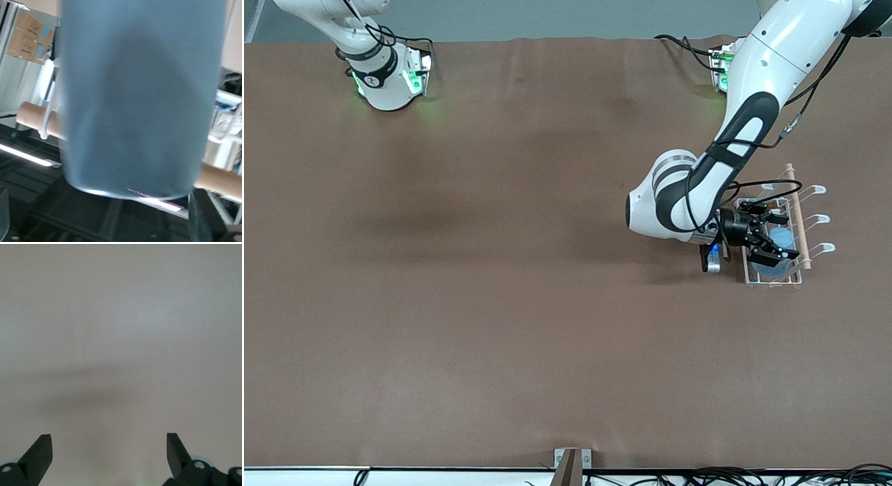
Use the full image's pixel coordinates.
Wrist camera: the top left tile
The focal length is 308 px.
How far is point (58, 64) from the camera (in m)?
0.13
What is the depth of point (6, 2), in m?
0.88
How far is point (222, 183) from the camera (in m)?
0.17
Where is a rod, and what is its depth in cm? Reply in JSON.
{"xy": [234, 181], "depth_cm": 16.6}
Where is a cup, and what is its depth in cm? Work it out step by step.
Location: (142, 47)
Edges: (60, 46), (221, 53)
Apparent size = √((221 - 60)² + (53 - 46)²) = 161 px
Physical size ≈ 6.2 cm
Depth = focal length · physical size / apparent size = 308 · 6.2 / 161 = 11.9 cm
